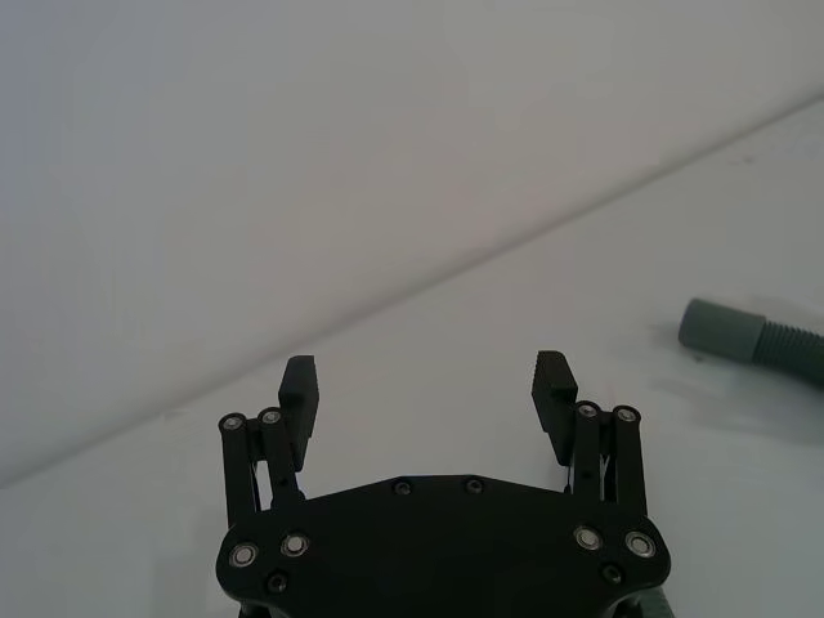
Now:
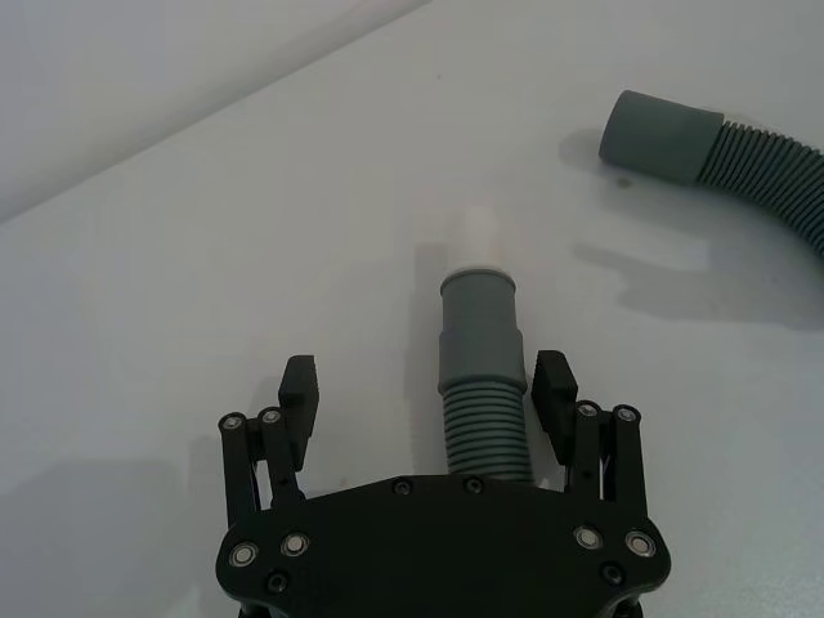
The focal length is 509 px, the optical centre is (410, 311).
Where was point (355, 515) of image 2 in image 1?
on the gripper
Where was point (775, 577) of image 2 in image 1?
out of view
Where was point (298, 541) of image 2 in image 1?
on the gripper
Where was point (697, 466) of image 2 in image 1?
[787, 587]
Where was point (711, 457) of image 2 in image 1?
[799, 582]
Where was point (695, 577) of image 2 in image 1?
out of view
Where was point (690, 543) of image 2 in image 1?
out of view
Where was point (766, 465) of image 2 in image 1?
out of view
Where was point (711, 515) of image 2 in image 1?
out of view
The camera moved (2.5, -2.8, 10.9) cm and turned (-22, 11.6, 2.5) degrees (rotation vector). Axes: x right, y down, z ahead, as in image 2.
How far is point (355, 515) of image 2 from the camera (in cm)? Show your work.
In image 1: it moves with the camera, so can't triangulate
Depth by eye ≈ 10.2 cm
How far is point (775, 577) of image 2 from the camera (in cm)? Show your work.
In image 1: out of view, so can't triangulate
Depth by eye ≈ 12.8 cm
